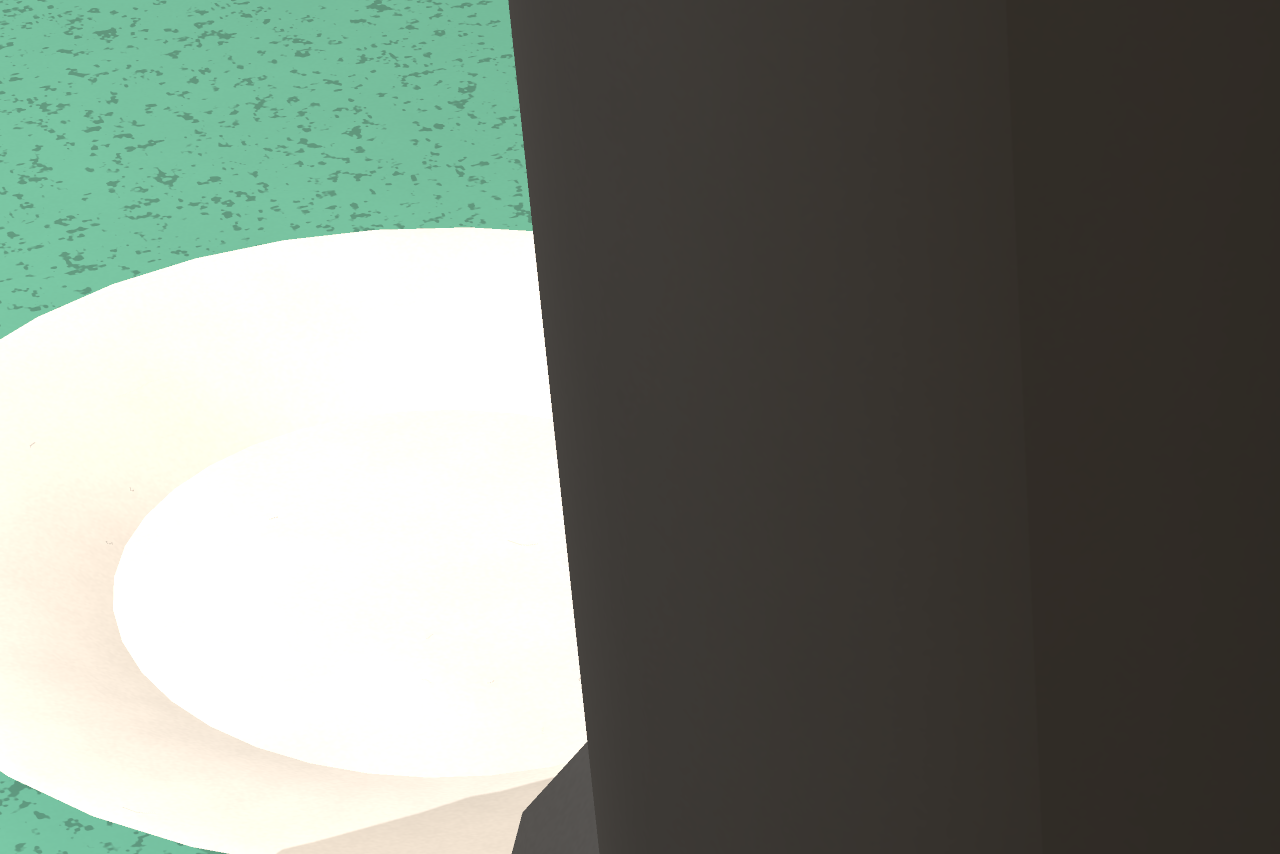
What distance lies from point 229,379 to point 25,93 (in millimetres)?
122

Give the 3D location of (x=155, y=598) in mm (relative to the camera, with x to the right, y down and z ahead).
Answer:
(-72, 25, 690)

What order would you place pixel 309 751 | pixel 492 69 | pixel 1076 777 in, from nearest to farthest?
1. pixel 1076 777
2. pixel 309 751
3. pixel 492 69

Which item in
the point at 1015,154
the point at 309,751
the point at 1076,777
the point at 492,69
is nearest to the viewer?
the point at 1015,154

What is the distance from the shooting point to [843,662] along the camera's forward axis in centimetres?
34.5

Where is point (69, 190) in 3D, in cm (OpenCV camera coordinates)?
(-9.8, -4.1, 80.4)

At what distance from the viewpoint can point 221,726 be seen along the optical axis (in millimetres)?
662

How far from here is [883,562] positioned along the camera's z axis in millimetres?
339

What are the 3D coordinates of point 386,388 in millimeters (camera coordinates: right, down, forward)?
(-40, -6, 738)

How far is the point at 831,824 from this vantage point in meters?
0.35

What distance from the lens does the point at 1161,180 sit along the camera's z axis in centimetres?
31.9

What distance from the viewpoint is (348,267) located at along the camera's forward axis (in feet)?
2.47

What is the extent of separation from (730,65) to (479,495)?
396 millimetres

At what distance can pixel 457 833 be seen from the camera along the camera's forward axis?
62.6cm

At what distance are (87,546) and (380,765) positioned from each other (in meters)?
0.07

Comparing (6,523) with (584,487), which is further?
(6,523)

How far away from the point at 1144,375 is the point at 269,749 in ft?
1.13

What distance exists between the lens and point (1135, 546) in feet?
1.10

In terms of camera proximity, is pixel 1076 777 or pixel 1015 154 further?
pixel 1076 777

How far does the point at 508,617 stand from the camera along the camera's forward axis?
2.253 feet

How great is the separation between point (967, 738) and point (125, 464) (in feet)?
1.26

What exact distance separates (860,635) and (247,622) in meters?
0.35
